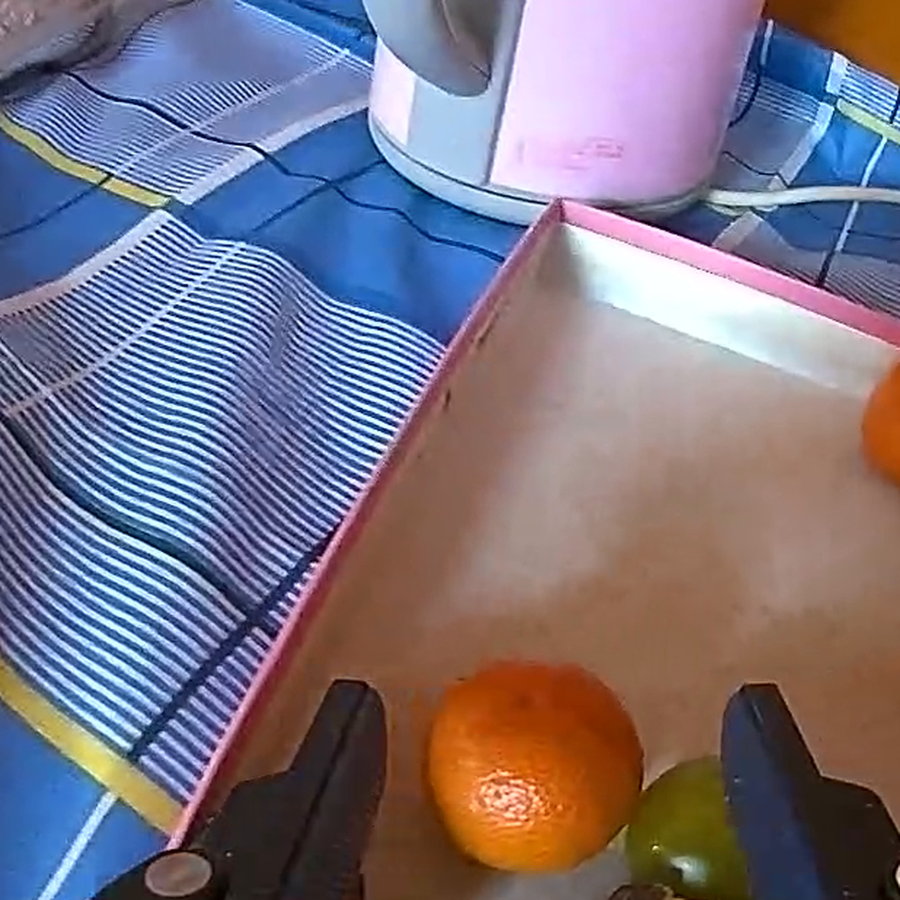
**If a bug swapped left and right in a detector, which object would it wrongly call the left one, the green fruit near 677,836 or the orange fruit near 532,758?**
the green fruit

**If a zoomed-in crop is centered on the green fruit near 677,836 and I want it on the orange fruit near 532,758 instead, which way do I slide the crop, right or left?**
left

